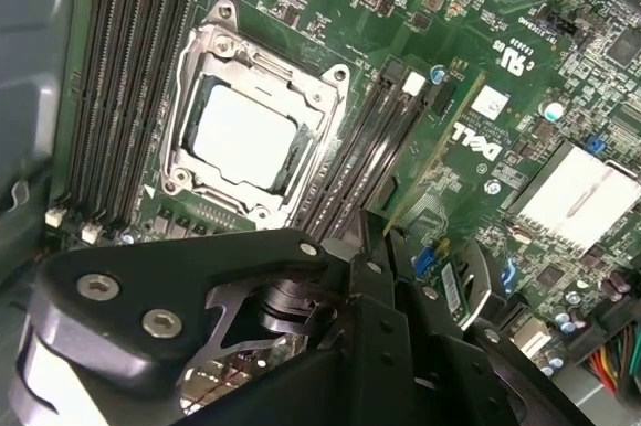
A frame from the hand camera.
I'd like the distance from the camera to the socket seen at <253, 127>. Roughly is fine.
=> About 21cm.
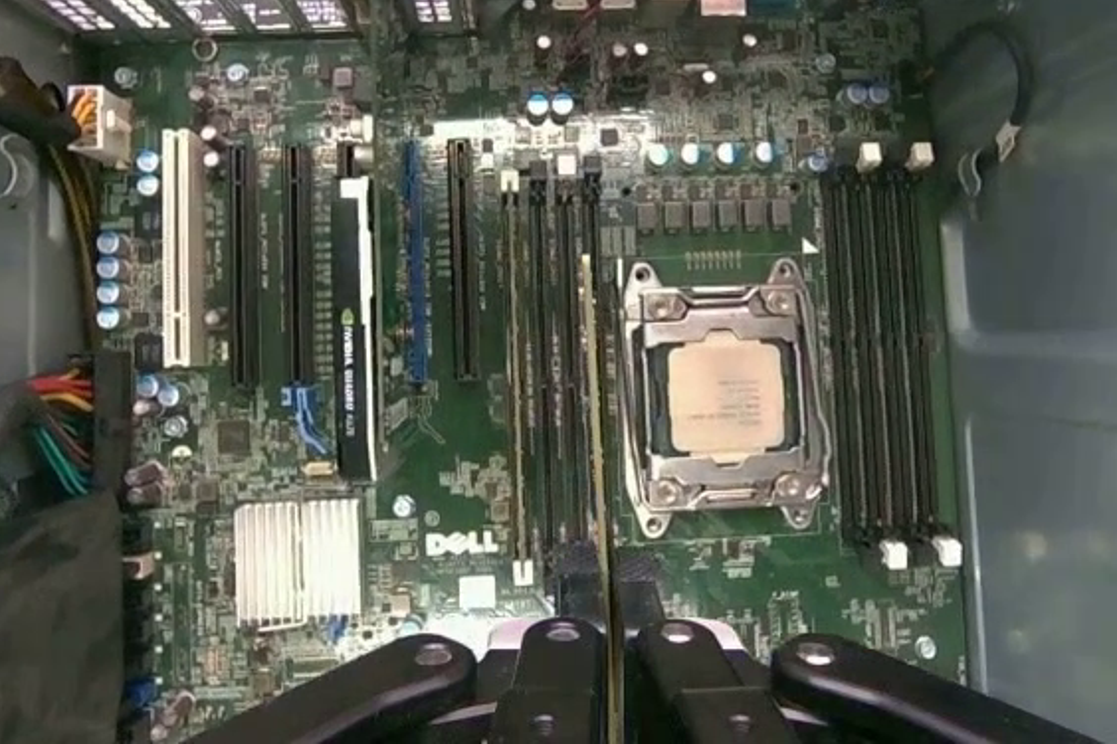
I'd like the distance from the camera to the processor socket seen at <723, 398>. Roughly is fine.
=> About 29cm.
